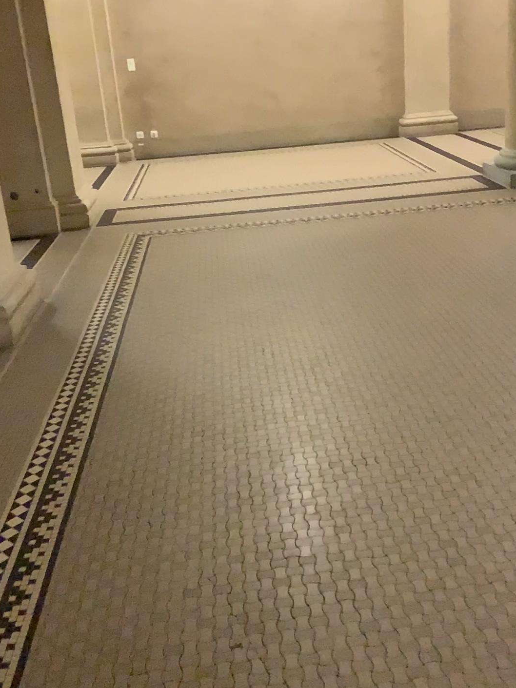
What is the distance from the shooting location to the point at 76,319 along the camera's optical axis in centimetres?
420

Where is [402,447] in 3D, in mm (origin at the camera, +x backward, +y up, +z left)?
(-2689, -354, -497)

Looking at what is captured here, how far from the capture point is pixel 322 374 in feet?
10.8

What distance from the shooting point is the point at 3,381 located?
3.49 meters

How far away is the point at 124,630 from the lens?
199 centimetres

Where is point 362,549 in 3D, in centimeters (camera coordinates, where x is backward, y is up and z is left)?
(-219, -57, -29)

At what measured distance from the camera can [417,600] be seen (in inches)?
78.0

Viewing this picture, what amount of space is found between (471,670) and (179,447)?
1.36 meters

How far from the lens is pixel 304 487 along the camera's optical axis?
2518 mm

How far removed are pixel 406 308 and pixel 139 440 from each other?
5.50 feet

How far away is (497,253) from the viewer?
4763 mm

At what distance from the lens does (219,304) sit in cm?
424

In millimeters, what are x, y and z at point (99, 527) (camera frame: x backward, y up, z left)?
(-2409, -557, 483)

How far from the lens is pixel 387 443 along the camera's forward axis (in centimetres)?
272

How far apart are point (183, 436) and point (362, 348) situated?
1.01 meters
